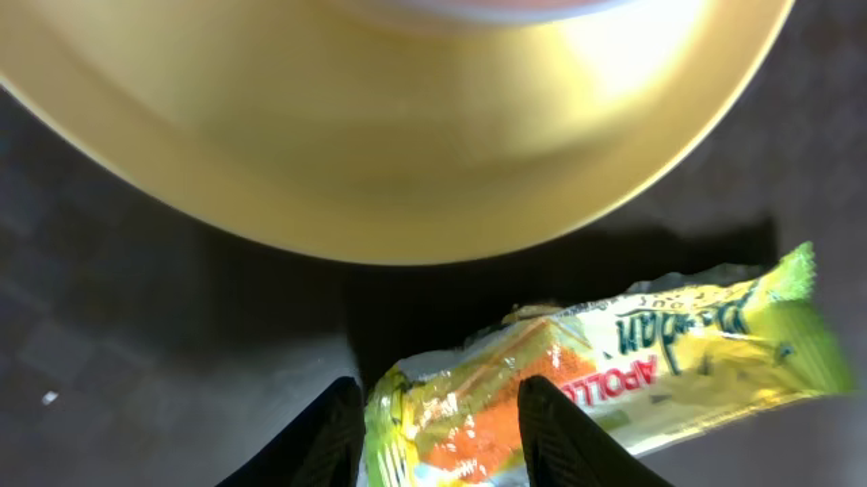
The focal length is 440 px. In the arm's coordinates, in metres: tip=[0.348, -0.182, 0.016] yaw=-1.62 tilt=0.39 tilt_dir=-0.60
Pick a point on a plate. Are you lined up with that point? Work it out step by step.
Plate: at (371, 144)
Where the gripper would land: (428, 391)
Offset right in the image: about -0.011 m
Offset up in the image: about 0.056 m
Image right, in the arm's axes = (cos(yaw), sin(yaw)) = (cos(-1.62), sin(-1.62)) = (-0.049, -0.999)
Image up, in the arm's axes = (-sin(yaw), cos(yaw)) = (0.999, -0.049)
Move = offset right * image right + offset up * image up = -0.011 * (-0.049, -0.999) + 0.056 * (0.999, -0.049) = (0.056, 0.008) m
Target = tip + move = (0.348, -0.182) + (0.056, 0.008) = (0.404, -0.174) m
Distance to move = sqrt(0.056^2 + 0.008^2) = 0.057 m
Lined up (within 0.02 m)? 0.057 >= 0.02, so no
